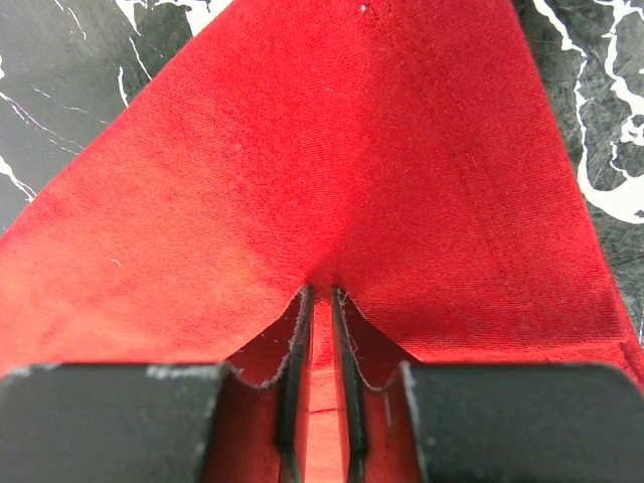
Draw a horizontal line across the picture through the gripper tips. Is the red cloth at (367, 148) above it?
yes
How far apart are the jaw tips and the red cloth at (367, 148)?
6.1 cm
